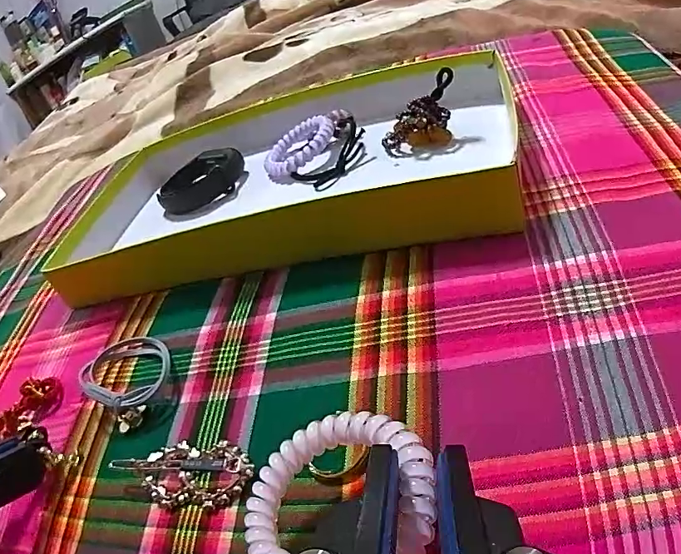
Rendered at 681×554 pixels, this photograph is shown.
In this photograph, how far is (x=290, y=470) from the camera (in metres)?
0.134

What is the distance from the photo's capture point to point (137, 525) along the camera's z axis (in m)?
0.162

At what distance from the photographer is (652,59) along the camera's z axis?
0.977 feet

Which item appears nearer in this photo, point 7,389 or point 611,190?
point 611,190

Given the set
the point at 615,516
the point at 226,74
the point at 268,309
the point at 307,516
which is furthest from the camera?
the point at 226,74

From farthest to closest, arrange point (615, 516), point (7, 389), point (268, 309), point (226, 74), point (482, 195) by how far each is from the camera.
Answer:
point (226, 74) → point (7, 389) → point (268, 309) → point (482, 195) → point (615, 516)

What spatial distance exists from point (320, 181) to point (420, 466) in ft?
0.641

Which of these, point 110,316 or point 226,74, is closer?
point 110,316

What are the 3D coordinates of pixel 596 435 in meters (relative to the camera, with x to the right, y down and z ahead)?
(0.073, 0.045, 0.128)

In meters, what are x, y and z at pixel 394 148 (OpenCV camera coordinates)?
(0.030, -0.075, 0.290)

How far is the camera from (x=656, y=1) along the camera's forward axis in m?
0.554

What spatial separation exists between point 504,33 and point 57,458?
639 millimetres

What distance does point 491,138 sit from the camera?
0.881ft

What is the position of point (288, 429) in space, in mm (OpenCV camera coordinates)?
(-19, 52, 171)

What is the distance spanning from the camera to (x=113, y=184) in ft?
1.171

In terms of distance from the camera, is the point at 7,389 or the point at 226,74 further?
the point at 226,74

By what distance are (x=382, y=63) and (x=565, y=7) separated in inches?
10.74

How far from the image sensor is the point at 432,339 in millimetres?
177

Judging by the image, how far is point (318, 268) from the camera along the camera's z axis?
233 mm

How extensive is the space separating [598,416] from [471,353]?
4.9 cm

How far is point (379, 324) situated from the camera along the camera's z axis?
192mm

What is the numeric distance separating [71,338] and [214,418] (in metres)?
0.145

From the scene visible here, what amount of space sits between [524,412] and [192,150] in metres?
0.325
